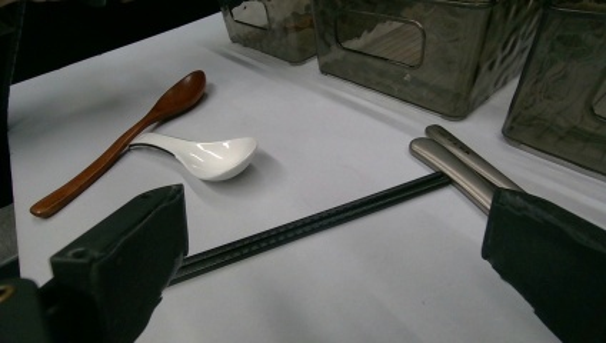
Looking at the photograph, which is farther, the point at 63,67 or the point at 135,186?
the point at 63,67

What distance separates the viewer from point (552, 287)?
0.220ft

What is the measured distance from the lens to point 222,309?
0.478 feet

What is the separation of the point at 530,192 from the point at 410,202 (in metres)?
0.063

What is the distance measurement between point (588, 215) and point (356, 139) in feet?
0.429

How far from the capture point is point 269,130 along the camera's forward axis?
248 mm

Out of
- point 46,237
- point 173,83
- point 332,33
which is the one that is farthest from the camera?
point 173,83

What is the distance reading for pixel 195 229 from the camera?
0.185m

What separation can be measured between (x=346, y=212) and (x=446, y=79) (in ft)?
0.373

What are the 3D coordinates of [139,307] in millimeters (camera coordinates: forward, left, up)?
(64, 34, -28)

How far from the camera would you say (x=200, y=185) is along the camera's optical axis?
0.214 metres

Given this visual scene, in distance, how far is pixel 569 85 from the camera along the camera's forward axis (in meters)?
0.153

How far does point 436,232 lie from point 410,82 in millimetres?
120

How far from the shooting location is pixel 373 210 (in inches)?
6.77

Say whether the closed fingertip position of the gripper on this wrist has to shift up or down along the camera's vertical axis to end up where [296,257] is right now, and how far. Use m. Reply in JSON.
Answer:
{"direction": "down", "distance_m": 0.038}

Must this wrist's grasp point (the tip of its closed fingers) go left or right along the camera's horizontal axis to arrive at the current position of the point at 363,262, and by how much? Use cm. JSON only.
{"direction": "right", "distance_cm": 2.1}

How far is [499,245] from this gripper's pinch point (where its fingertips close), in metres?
0.055

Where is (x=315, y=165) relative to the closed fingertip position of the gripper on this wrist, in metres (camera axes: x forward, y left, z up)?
(0.096, 0.001, 0.011)

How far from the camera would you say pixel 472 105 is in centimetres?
21.5

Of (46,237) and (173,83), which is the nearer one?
(46,237)

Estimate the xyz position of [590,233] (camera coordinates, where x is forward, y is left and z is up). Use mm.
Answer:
(61, -57, -12)

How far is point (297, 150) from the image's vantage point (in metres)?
0.224

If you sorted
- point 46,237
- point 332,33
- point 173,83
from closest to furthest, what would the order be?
point 46,237 → point 332,33 → point 173,83

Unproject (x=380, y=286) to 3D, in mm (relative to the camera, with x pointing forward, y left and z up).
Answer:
(141, -36, -52)

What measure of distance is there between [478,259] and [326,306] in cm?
7.3

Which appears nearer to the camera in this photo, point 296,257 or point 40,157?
point 296,257
